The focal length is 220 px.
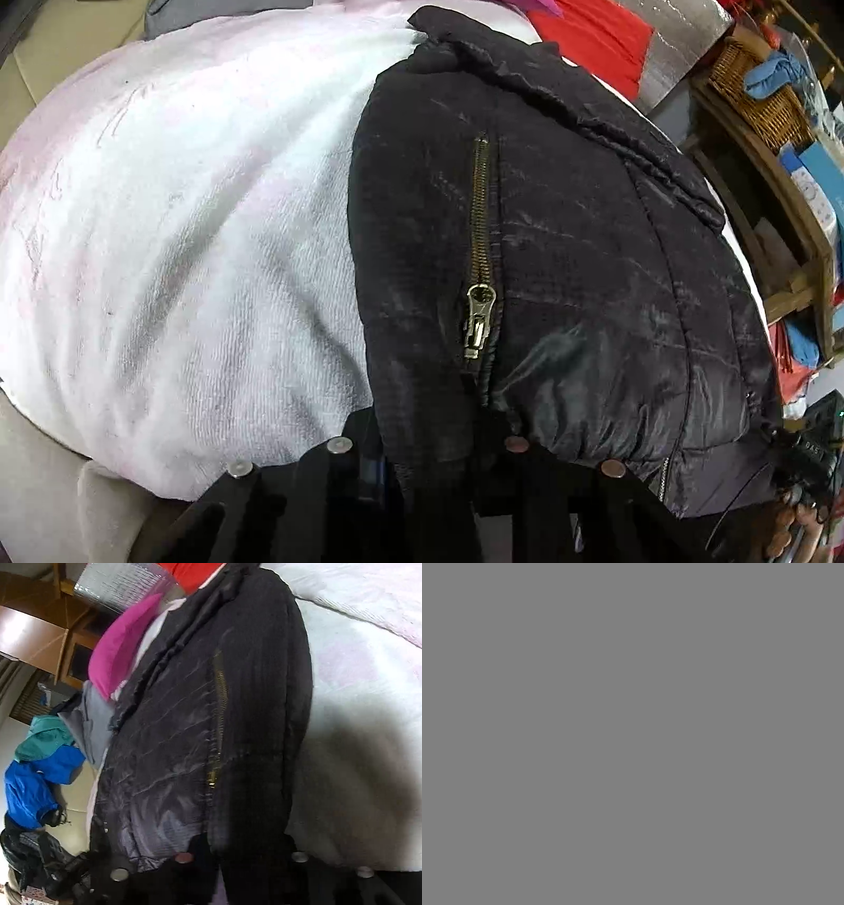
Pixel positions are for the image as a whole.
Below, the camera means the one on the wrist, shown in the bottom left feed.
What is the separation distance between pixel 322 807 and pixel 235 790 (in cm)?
4.3

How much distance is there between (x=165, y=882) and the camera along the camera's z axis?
0.064 metres

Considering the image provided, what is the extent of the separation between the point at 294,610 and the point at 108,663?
0.639 metres

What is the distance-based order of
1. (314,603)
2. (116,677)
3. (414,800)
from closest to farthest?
(414,800)
(314,603)
(116,677)

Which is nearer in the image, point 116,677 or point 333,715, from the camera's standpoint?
point 333,715

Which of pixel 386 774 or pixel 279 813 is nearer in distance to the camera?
pixel 386 774

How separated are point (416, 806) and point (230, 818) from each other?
0.084 meters

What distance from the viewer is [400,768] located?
0.063m

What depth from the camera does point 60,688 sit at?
9.827 ft

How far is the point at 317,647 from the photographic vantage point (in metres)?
0.116

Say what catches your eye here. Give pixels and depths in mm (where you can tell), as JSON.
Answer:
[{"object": "blanket", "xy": [409, 688], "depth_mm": 66}, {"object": "jacket", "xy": [199, 723]}]

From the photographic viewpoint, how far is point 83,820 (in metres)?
0.689

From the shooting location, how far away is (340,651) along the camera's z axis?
0.335 feet

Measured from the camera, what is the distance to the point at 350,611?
99mm

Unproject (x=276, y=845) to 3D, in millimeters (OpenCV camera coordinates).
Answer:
(28, 49, 82)

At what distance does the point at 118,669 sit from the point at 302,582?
633 mm

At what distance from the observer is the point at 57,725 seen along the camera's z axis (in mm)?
828

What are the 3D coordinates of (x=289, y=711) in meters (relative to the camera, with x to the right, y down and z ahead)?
(0.041, -0.013, 0.108)
